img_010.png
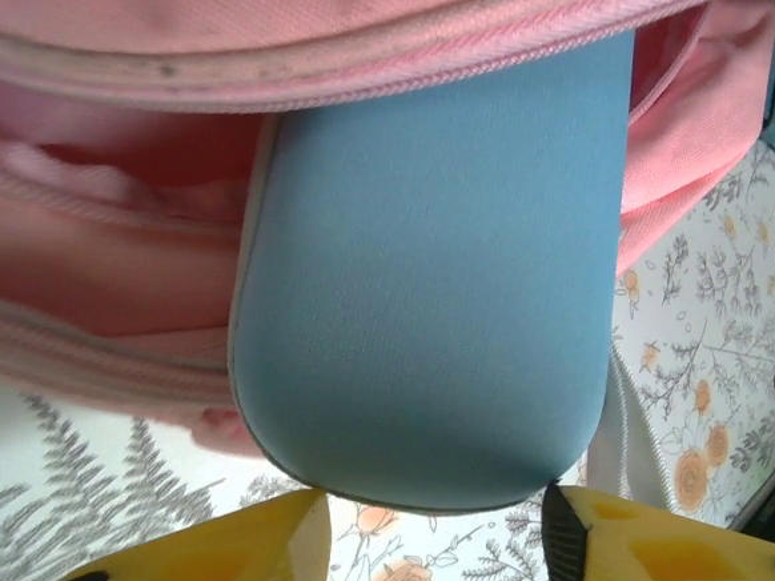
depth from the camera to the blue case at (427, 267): 8.6 cm
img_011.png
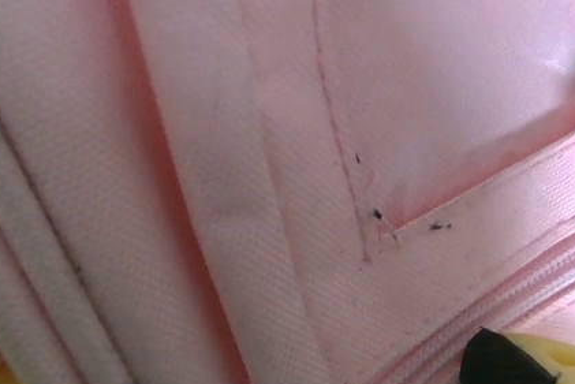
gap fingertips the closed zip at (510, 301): 4.7 cm
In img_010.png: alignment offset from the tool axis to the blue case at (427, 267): 0.2 cm to the left, 4.2 cm up
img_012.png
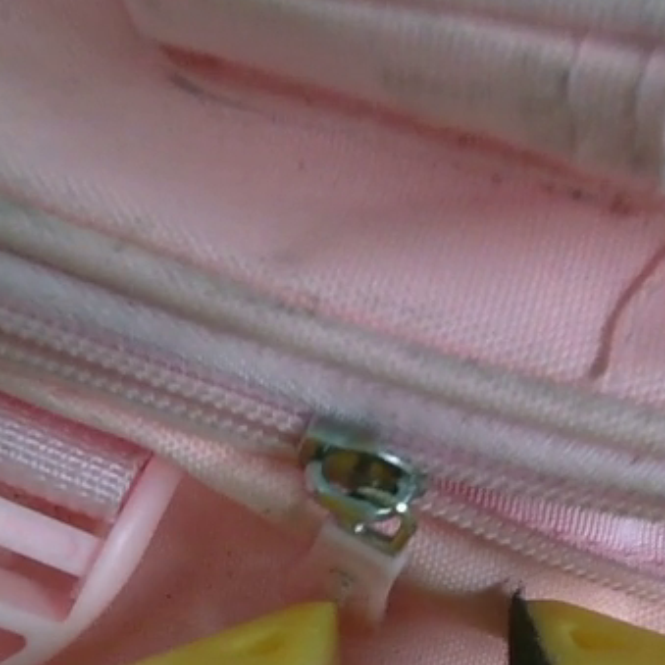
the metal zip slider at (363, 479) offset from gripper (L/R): 0.7 cm to the left
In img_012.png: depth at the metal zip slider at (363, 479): 8.4 cm
